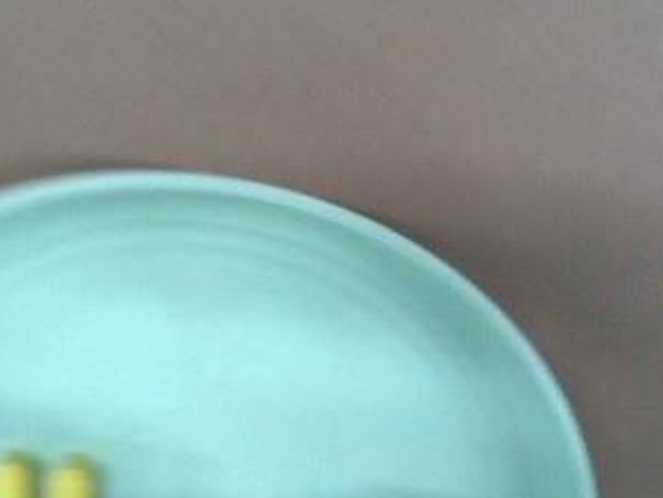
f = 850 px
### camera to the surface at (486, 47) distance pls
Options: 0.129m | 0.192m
0.192m

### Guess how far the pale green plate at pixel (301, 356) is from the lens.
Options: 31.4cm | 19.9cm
19.9cm

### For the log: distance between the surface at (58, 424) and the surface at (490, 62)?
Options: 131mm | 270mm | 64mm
131mm

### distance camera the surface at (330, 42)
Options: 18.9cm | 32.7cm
18.9cm

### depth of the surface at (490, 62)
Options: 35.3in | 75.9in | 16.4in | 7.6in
7.6in

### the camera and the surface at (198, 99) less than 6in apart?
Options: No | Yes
No

